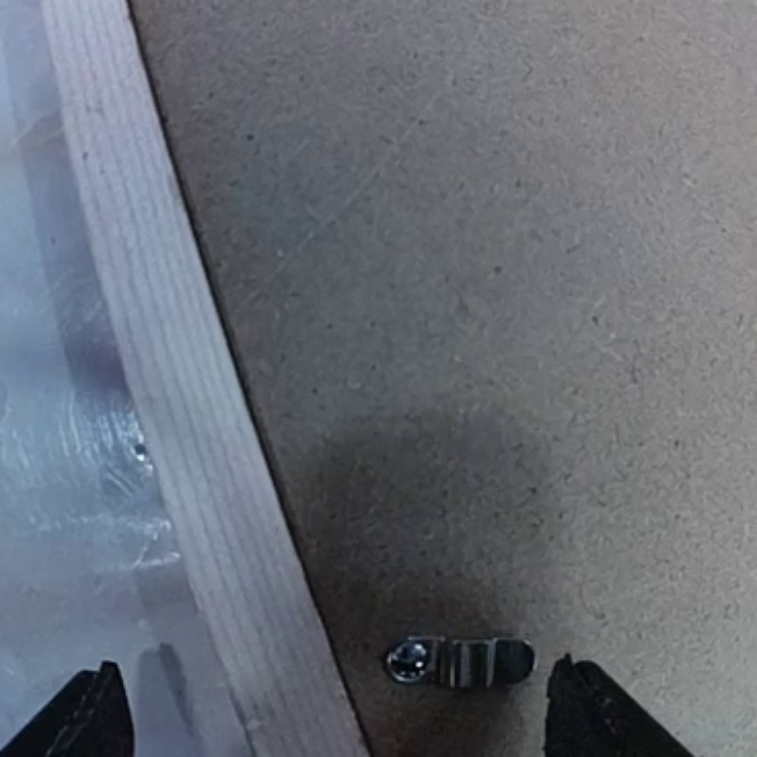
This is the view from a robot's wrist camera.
Left/right offset of the small metal clip at <445, 663> with respect to the end effector?
=> Right: 1.7 centimeters
How far does the arm still need to advance before the fingertips are even with the small metal clip at <445, 663>?
=> 1.0 centimeters
